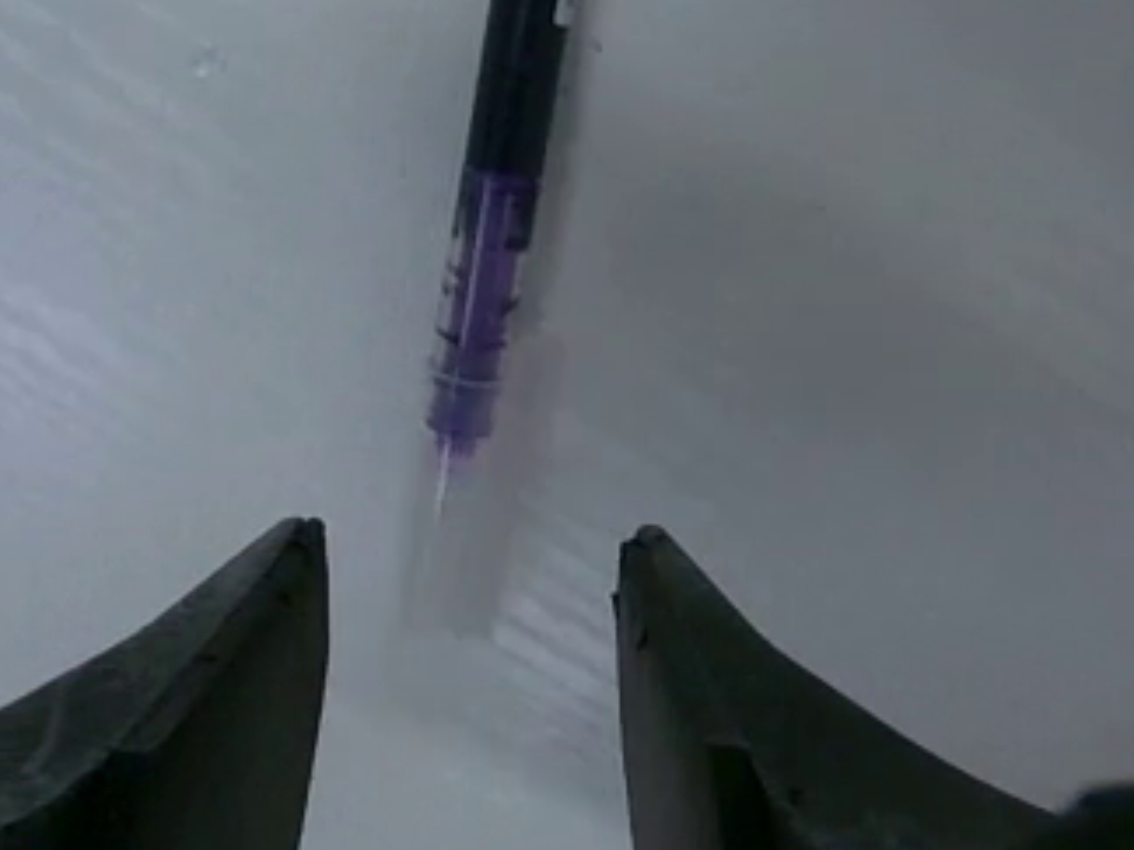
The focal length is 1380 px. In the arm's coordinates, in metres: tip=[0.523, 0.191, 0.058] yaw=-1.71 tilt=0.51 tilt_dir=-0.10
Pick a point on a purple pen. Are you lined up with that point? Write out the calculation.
Purple pen: at (523, 75)
Going straight down, the gripper lands at: (483, 438)
Offset right in the picture ≈ 0.006 m
Offset up in the picture ≈ 0.047 m
Picture right, in the arm's axes = (cos(yaw), sin(yaw)) = (cos(-1.71), sin(-1.71)) = (-0.139, -0.990)
Picture up, in the arm's axes = (-sin(yaw), cos(yaw)) = (0.990, -0.139)
Move = offset right × picture right + offset up × picture up = 0.006 × (-0.139, -0.990) + 0.047 × (0.990, -0.139) = (0.046, -0.012) m
Target = tip + move = (0.523, 0.191) + (0.046, -0.012) = (0.569, 0.179) m
Length of the move = √(0.046² + (-0.012)²) = 0.048 m
Lined up (within 0.02 m)? 0.048 ≥ 0.02, so no
